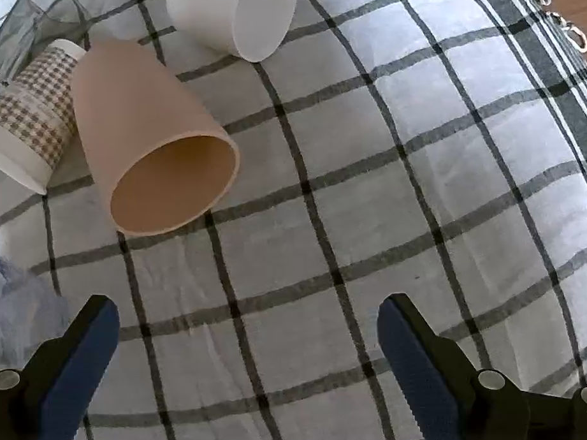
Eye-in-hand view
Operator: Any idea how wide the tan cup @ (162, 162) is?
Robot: I'd put it at 6.6 cm.
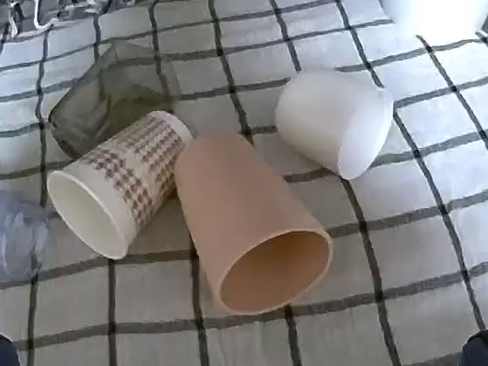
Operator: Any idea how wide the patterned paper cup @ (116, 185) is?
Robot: I'd put it at 5.9 cm.
